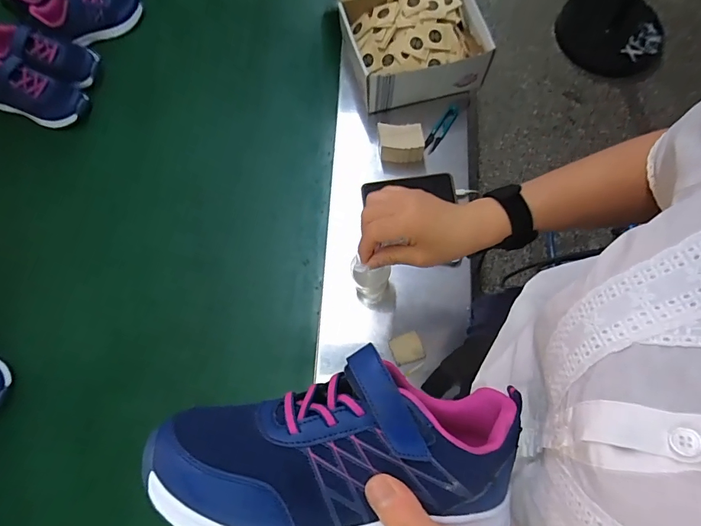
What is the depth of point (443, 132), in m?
0.744
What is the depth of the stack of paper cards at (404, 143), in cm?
71.4
